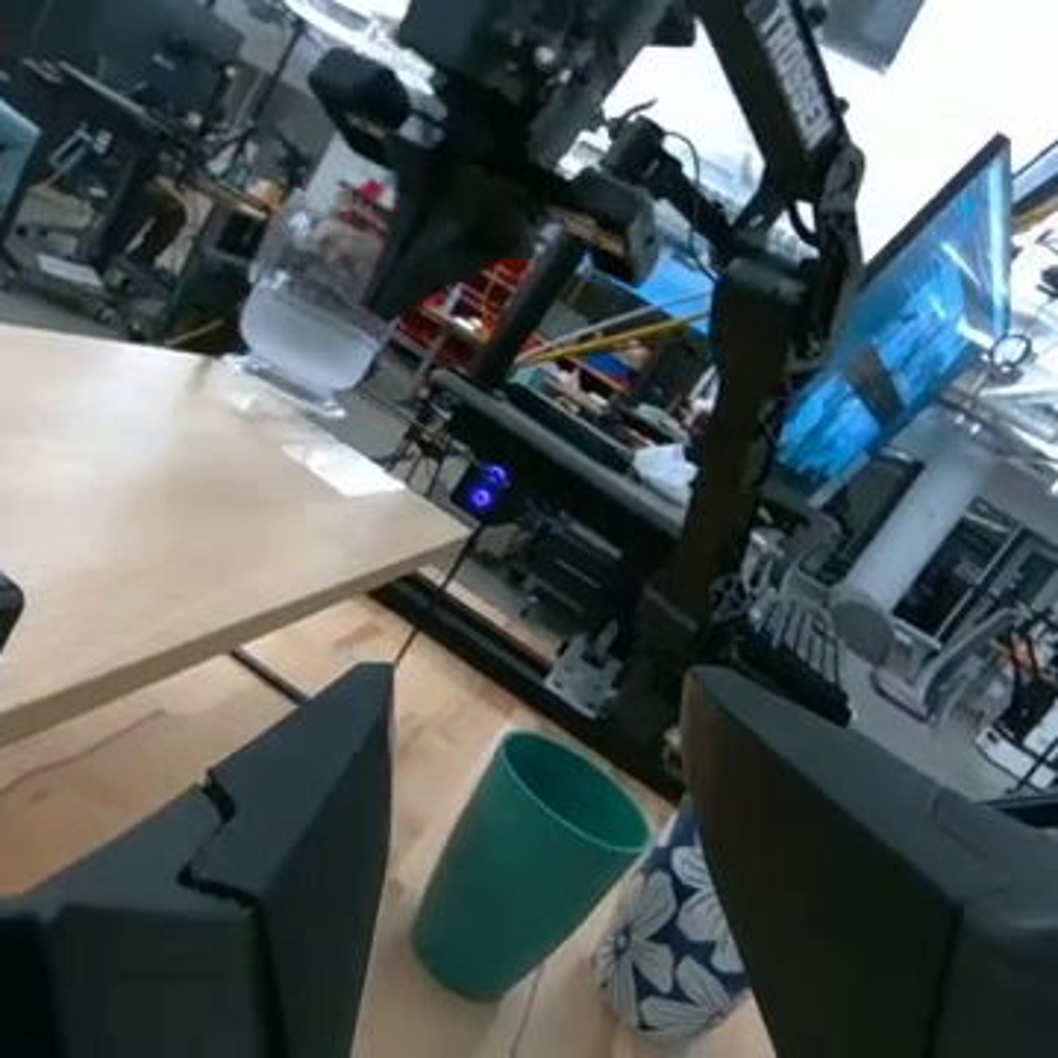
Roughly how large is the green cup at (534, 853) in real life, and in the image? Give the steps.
Physical span: about 11.9 cm
Opposite edges: (448, 983), (593, 765)
Span in pixels = sqrt((593 - 448)^2 + (983 - 765)^2) = 262 px
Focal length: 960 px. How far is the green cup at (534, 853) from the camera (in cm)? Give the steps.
Distance = focal length * physical span / span in pixels = 960 * 11.9 / 262 = 43.6 cm
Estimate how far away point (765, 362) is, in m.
0.61
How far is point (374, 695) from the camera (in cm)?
9.5
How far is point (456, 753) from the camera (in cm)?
65.2
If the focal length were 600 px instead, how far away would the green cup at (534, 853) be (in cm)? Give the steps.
Distance = focal length * physical span / span in pixels = 600 * 11.9 / 262 = 27.3 cm
